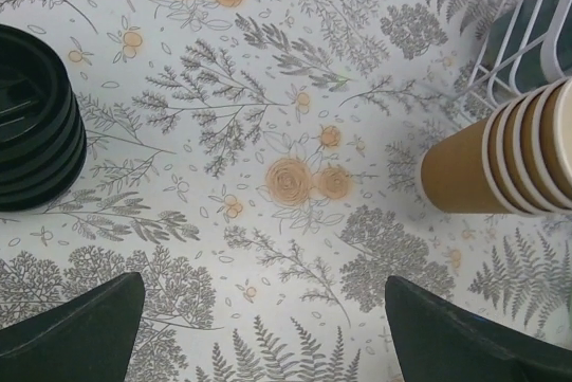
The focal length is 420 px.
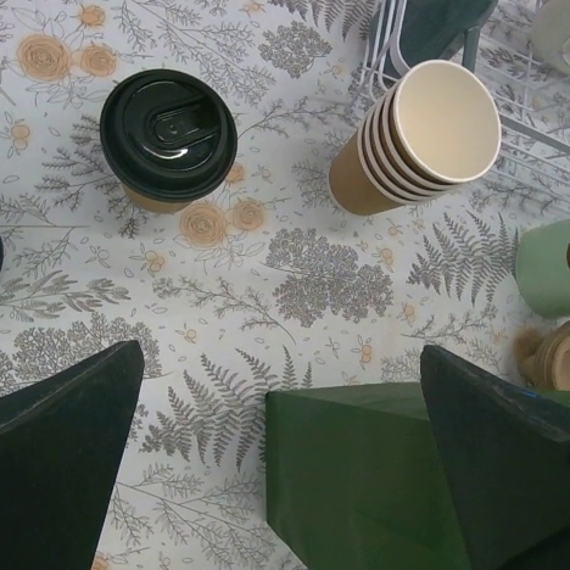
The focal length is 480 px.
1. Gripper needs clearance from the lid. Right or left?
right
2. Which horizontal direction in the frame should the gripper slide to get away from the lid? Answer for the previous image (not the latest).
right
